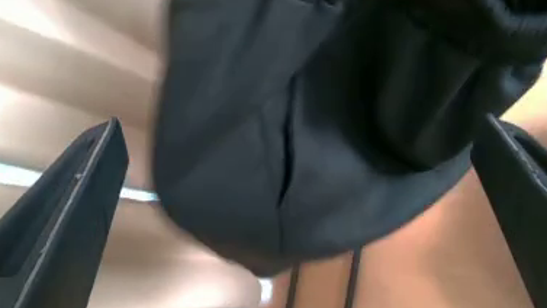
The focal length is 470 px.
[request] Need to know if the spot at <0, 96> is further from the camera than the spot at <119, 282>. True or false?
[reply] false
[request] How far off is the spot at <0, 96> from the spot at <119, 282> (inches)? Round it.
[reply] 17 inches
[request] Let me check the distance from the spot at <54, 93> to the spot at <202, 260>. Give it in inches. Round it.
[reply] 23 inches
